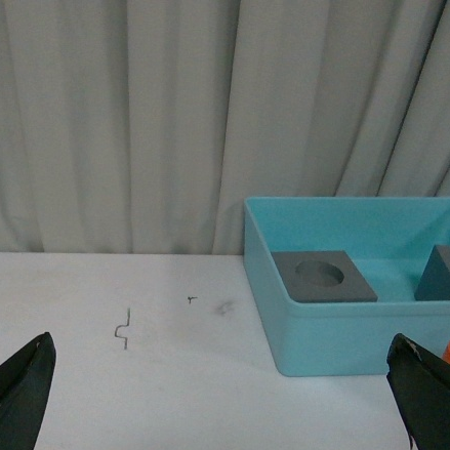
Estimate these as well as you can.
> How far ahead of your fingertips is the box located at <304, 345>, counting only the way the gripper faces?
21.4 centimetres
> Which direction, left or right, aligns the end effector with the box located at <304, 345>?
right
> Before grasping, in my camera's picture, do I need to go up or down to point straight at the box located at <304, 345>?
down
